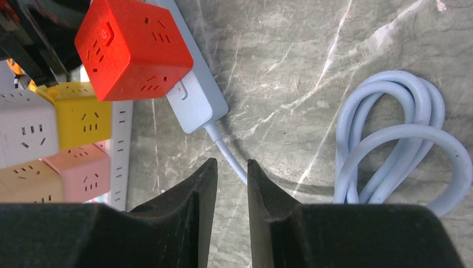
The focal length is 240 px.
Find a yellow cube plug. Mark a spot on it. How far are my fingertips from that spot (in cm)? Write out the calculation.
Where the fingertips would meet: pixel (231, 163), depth ~ 14.9 cm
Yellow cube plug: pixel (82, 113), depth ~ 26.1 cm
Forward = object depth - fingertip depth = 26.1 - 14.9 = 11.2 cm
Right of the fingertips ~ -16.6 cm
Down from the fingertips ~ -4.0 cm
Distance = sqrt(forward**2 + right**2 + down**2) = sqrt(11.2**2 + (-16.6)**2 + (-4.0)**2) = 20.4 cm
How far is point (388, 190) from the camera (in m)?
0.153
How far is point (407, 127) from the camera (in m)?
0.122
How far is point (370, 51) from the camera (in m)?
0.156
